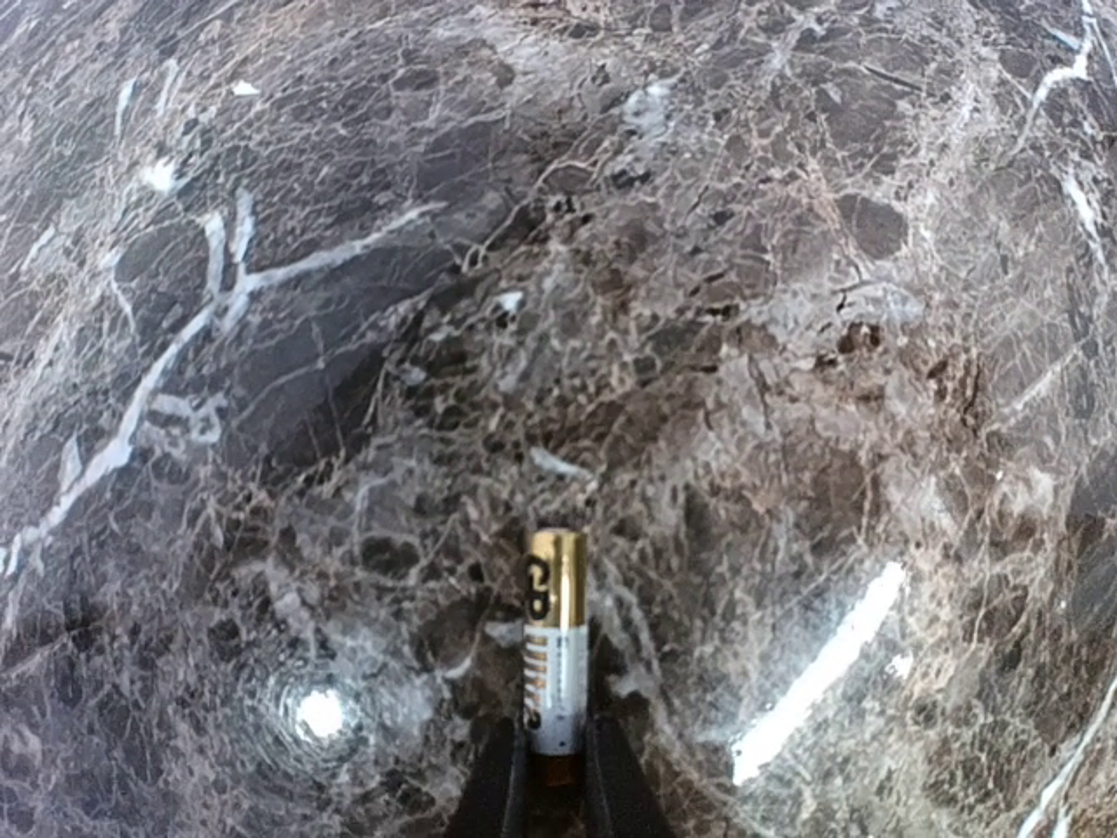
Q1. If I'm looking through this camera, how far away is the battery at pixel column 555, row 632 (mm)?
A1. 91 millimetres

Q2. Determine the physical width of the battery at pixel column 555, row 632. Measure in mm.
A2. 10 millimetres

